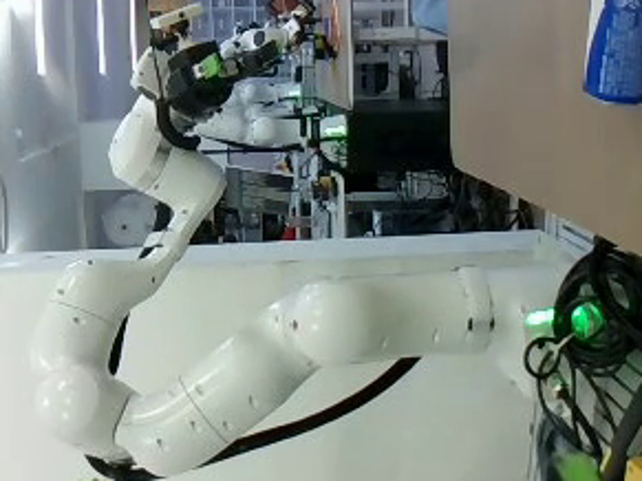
> Does the surface at 292,270 appear deeper in the image than the surface at 477,76?
yep
> does the camera sit more than 2 m from the surface at 623,431
nope
> Give me the depth of the surface at 371,155. Answer in a sentence.
The surface at 371,155 has a depth from the camera of 3.00 m.
> I'd like the distance from the camera to the surface at 254,197. Answer in a sentence.
From the look of it, the surface at 254,197 is 4.29 m from the camera.
> Is the surface at 404,144 in excess of 2.3 m from the lens?
yep
> Estimate how far the surface at 292,270 lies from the surface at 371,155 in the physical scene. Answer in a sentence.
The Euclidean distance from the surface at 371,155 to the surface at 292,270 measures 1.07 m.
